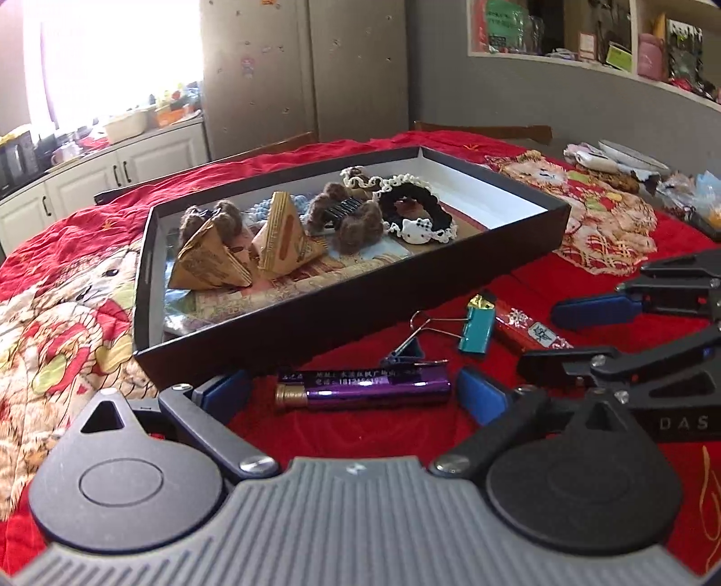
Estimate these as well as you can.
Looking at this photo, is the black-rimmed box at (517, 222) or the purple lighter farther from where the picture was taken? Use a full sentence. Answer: Of the black-rimmed box at (517, 222) and the purple lighter, the one sitting further away is the black-rimmed box.
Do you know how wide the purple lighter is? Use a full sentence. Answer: The purple lighter is roughly 18 mm across.
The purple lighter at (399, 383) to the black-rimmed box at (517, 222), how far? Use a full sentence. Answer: The purple lighter at (399, 383) and the black-rimmed box at (517, 222) are 136 mm apart.
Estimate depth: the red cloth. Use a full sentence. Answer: The red cloth is at a depth of 136 mm.
